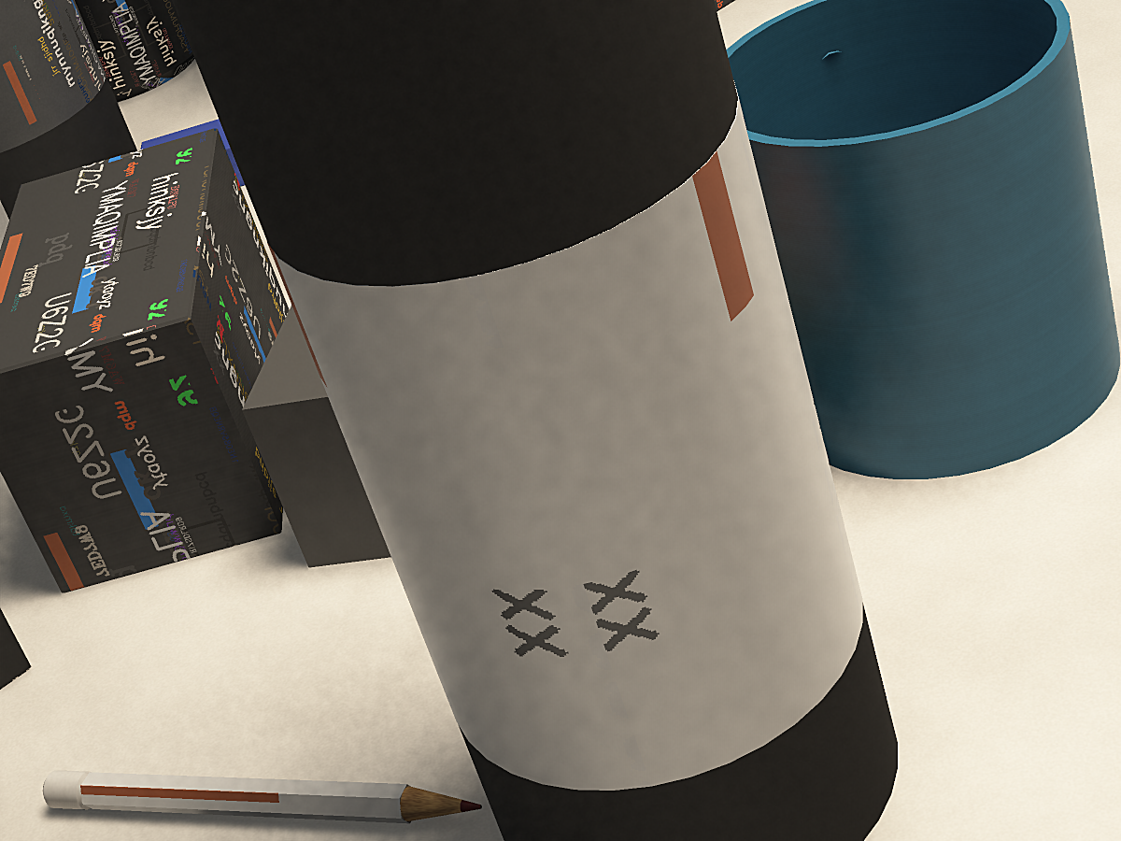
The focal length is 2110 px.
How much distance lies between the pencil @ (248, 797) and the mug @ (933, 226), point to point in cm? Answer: 20.5
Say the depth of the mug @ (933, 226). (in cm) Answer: 48.5
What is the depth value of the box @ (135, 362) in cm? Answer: 55.1
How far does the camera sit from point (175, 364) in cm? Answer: 55.3
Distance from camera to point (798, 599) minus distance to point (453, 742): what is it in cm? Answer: -9.5
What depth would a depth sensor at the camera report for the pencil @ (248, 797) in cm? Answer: 48.2
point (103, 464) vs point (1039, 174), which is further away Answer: point (103, 464)
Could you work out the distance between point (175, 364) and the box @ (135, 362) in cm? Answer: 1.0
